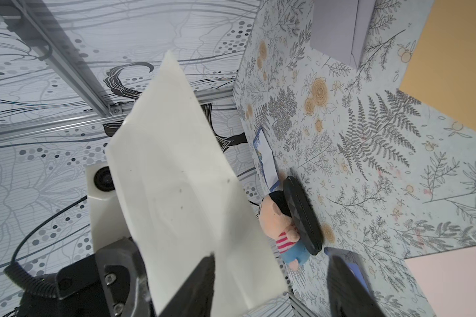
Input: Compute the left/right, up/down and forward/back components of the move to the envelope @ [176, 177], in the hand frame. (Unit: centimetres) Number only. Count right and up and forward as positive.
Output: [-5.3, +1.6, +3.9]
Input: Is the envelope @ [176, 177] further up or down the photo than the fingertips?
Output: up
